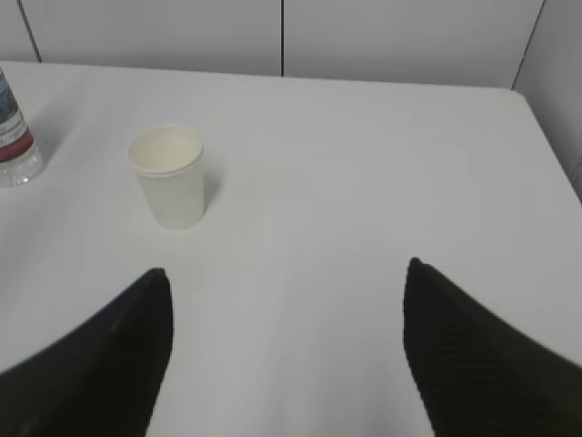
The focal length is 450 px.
What's the distance between the gripper's fingertips and the cup? Tell me briefly.
approx 372 millimeters

